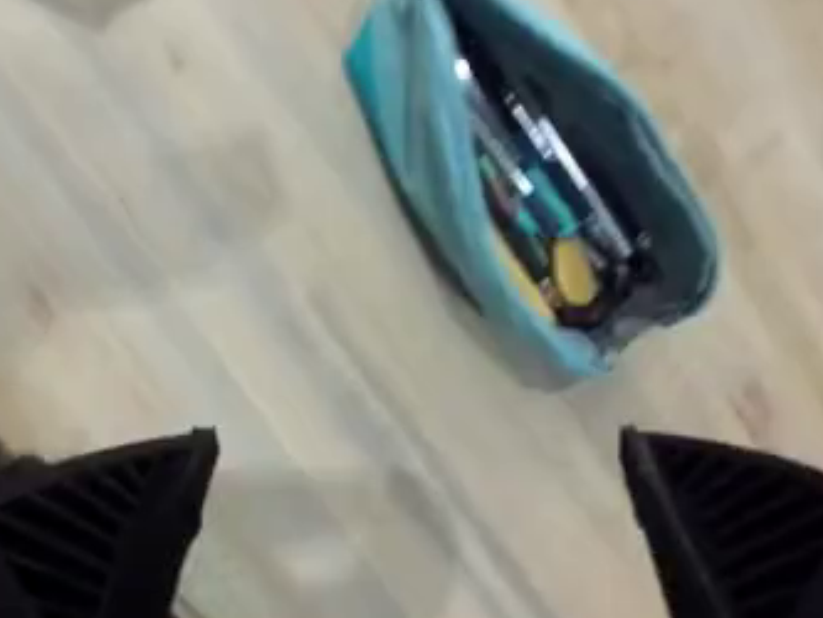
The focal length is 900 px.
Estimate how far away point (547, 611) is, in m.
0.53
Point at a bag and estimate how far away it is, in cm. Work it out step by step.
Position in the image: (426, 117)
Endpoints: (417, 226), (620, 86)
Size in the image = sqrt((620 - 417)^2 + (226 - 86)^2) = 247 px
Real size: about 12.2 cm
Depth = focal length * real size / size in the image = 900 * 12.2 / 247 = 44.5 cm
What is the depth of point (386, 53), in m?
0.46
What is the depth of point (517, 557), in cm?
52.2
